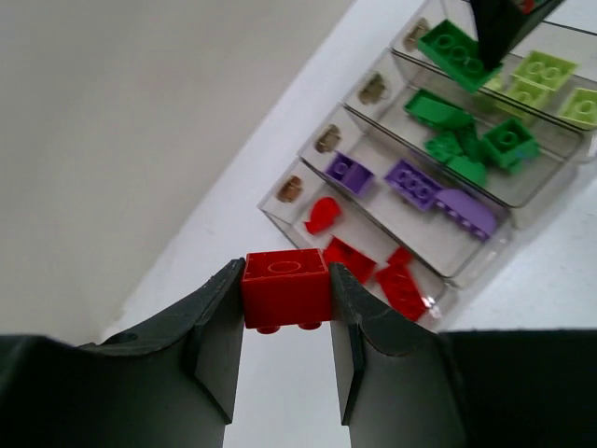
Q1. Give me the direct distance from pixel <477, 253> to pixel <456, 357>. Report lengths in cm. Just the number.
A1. 29.6

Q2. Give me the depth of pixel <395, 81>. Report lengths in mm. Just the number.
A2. 445

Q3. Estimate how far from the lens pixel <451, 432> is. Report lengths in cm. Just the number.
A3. 3.8

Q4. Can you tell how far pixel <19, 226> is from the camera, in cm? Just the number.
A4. 46.2

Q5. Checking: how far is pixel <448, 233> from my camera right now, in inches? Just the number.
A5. 14.8

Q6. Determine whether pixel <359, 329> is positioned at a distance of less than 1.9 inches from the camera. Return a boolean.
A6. false

